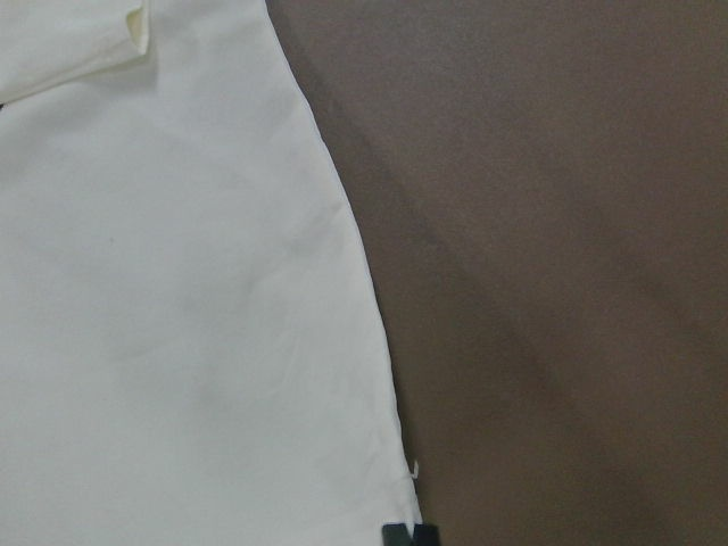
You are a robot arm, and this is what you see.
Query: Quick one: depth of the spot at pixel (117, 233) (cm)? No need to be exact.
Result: ~25 centimeters
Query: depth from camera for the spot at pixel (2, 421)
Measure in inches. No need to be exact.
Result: ~9 inches
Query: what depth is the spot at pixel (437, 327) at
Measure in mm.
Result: ~206 millimeters
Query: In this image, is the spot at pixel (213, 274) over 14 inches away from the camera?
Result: no
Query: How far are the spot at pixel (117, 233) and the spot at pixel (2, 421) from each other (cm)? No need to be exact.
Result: ~10 centimeters
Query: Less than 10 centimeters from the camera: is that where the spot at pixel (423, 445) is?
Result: no
